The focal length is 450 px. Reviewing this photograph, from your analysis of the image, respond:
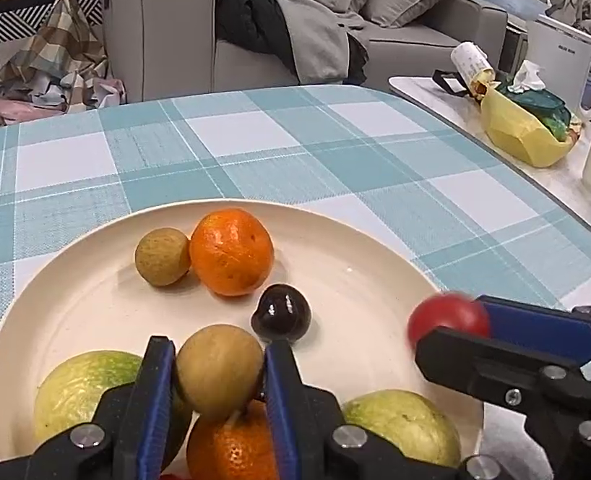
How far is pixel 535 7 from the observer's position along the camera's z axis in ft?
6.08

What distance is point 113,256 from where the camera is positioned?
20.9 cm

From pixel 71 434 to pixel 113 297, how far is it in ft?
0.44

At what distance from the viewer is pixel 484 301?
162 mm

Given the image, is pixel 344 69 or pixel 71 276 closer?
pixel 71 276

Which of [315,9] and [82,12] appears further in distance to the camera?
[82,12]

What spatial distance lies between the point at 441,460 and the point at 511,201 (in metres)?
0.29

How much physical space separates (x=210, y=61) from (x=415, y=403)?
1051 millimetres

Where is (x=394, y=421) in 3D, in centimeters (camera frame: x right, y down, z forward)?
(3.0, 5.2, 11.9)

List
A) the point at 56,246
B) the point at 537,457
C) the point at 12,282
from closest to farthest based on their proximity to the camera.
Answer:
the point at 537,457, the point at 12,282, the point at 56,246

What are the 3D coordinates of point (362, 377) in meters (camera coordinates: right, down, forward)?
(0.031, 0.060, 0.189)

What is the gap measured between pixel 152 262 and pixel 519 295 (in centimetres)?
21.7

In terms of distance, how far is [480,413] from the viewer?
15.0 cm

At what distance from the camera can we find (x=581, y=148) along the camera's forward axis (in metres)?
0.76

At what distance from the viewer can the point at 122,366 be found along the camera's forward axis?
4.87 inches

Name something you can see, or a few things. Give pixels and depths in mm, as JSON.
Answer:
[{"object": "plate", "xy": [58, 318], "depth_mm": 177}, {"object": "brown fruit", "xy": [219, 370], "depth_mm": 106}]

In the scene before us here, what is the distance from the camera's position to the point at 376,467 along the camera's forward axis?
0.241ft

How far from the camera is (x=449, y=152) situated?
1.308 feet
